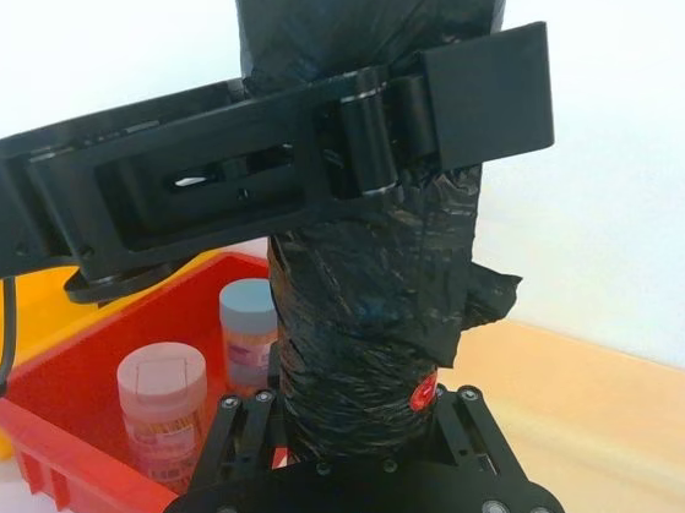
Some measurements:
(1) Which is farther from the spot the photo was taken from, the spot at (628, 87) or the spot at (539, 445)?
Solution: The spot at (539, 445)
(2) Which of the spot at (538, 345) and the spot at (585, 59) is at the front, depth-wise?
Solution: The spot at (585, 59)
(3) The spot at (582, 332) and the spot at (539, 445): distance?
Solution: 8.7 centimetres
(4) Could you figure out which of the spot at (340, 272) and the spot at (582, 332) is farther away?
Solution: The spot at (582, 332)
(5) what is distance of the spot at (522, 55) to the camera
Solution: 8.2 centimetres
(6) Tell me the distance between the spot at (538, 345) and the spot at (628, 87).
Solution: 17.8 centimetres
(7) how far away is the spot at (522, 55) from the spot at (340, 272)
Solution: 4.8 centimetres
